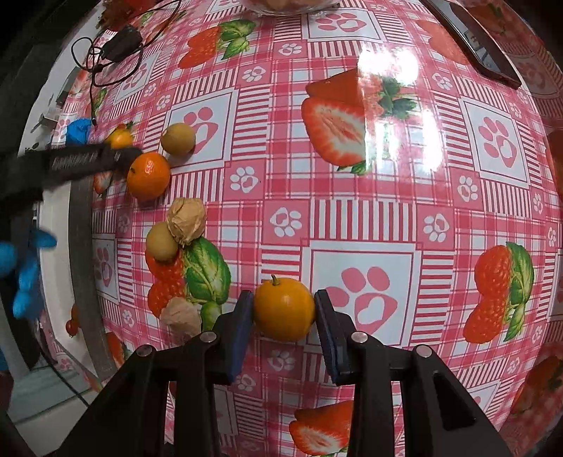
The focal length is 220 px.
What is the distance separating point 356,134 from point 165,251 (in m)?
0.15

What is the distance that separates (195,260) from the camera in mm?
149

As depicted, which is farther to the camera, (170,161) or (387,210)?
(170,161)

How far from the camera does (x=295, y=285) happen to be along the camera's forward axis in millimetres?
109

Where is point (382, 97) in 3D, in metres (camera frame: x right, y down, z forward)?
(0.070, -0.101, 0.118)

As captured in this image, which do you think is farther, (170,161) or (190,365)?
(170,161)

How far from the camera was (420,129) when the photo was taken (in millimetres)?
113

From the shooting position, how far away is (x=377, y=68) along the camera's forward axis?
117 millimetres

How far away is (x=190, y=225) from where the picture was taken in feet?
0.42

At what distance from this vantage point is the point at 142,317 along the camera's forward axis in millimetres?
164

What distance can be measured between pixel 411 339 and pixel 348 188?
0.11 metres

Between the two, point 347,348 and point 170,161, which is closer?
point 347,348

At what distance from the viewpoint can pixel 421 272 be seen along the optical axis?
116 mm

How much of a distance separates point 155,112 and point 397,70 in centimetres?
22.4

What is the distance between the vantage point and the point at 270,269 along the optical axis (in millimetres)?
136

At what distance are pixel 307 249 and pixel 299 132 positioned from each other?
0.08m

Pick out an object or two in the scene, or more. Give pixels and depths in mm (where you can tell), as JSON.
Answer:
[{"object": "phone", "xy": [472, 42]}, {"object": "green-brown longan", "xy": [178, 139], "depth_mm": 130}, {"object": "tangerine", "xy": [149, 175], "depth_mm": 130}]

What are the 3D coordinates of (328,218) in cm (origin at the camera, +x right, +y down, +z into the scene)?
(2.7, -1.3, 12.8)
